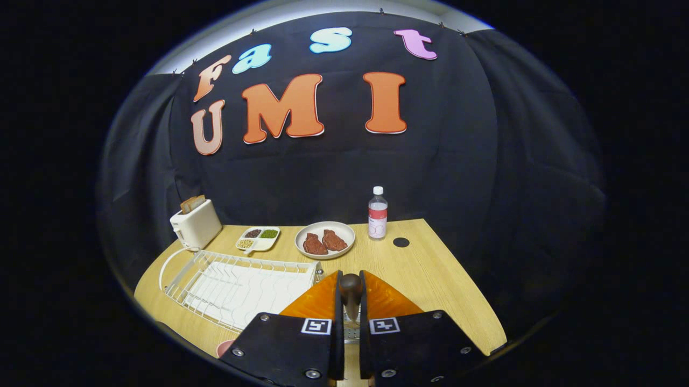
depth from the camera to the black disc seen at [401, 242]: 20.5 inches
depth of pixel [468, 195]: 25.0 inches
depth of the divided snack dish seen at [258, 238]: 21.5 inches
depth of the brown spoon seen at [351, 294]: 3.8 inches
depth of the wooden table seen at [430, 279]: 13.9 inches
